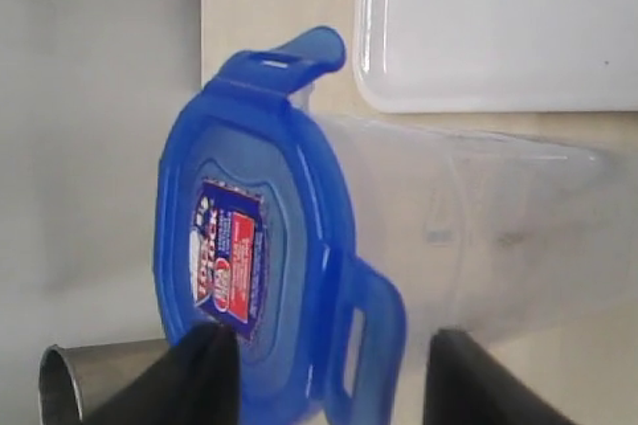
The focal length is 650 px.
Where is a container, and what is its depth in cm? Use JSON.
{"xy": [332, 237], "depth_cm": 12.5}
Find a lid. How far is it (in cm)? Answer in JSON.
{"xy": [256, 257], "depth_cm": 14.5}
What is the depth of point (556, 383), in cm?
28.8
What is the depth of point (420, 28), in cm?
33.7
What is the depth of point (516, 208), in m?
0.182
